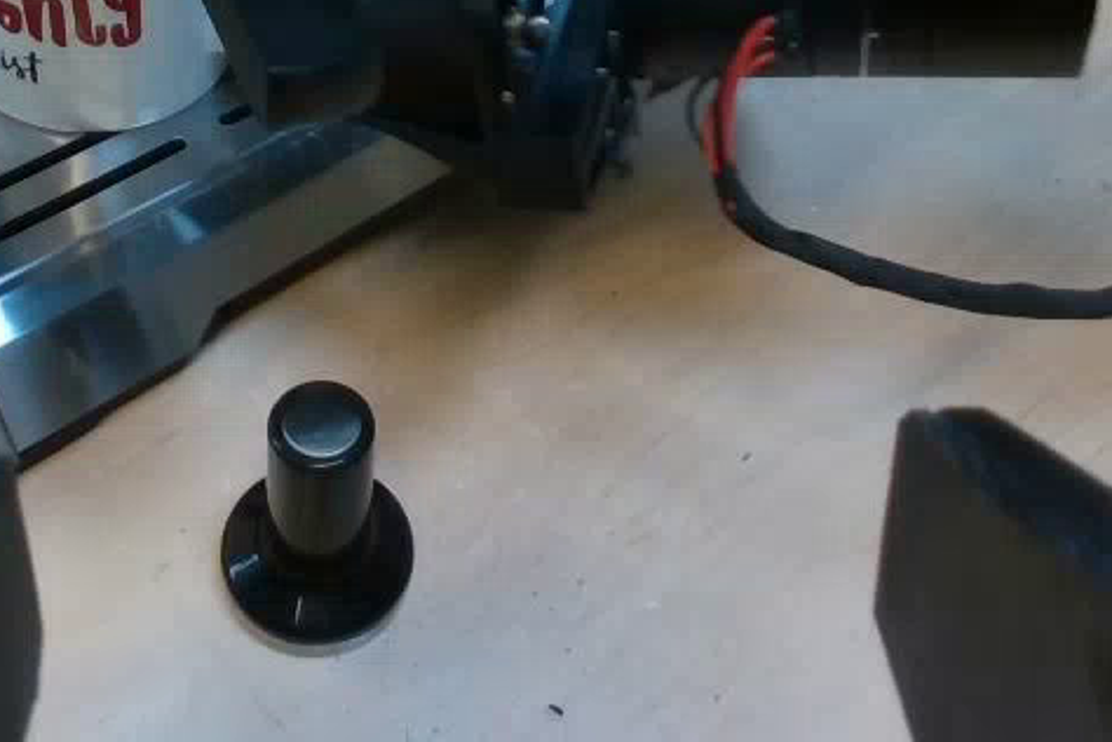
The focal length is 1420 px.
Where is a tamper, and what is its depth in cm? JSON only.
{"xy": [320, 520], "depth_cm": 33.6}
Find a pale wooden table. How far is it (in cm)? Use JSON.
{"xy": [658, 390], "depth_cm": 41.9}
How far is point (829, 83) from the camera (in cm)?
51.3
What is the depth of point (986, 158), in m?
0.494
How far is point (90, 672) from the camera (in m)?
0.353
